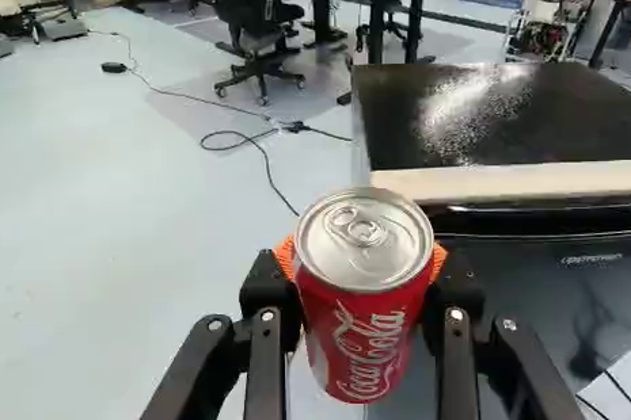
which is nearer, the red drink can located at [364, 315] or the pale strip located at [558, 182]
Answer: It's the red drink can.
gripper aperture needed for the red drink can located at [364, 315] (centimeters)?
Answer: Just about 5.0 cm.
